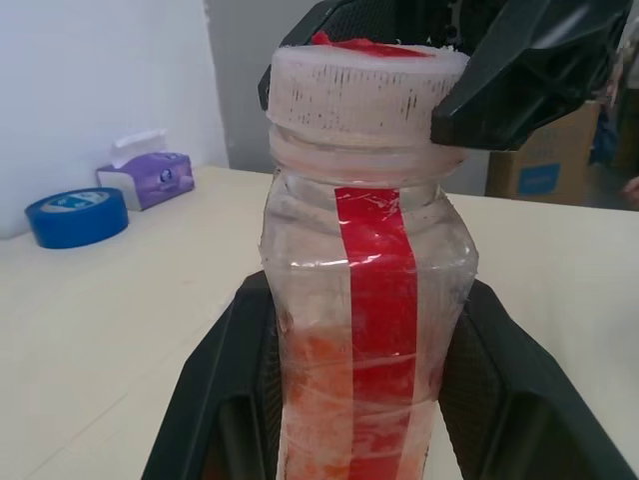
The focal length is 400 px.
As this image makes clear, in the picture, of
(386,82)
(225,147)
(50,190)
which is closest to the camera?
(386,82)

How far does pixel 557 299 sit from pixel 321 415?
0.34 metres

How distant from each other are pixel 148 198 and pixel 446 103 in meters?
0.63

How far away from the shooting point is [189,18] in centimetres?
74.6

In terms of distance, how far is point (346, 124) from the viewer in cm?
6.1

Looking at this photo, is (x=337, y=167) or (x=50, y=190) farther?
(x=50, y=190)

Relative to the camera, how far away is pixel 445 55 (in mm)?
63

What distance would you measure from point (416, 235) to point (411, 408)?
0.111 feet

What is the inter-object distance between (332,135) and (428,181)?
18 millimetres

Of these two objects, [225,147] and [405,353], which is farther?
[225,147]

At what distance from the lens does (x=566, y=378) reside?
6.1 cm

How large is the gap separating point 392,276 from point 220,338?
31 millimetres

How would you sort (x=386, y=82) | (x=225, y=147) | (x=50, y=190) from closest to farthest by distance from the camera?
1. (x=386, y=82)
2. (x=50, y=190)
3. (x=225, y=147)

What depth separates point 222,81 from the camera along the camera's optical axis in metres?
0.81

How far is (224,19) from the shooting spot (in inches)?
29.79

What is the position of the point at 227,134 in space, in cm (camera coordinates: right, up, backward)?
(-20.4, 23.4, -86.6)

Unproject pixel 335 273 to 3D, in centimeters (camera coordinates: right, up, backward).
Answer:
(0.2, -0.5, -6.2)

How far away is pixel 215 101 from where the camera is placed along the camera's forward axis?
0.83 metres

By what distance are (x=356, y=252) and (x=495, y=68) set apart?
0.118 ft

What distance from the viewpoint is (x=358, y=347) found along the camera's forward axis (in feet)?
0.22

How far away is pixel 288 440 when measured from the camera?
3.18 inches

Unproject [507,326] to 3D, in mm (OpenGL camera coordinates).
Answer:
(32, -15, -67)

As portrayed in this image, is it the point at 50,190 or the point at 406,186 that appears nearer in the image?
the point at 406,186
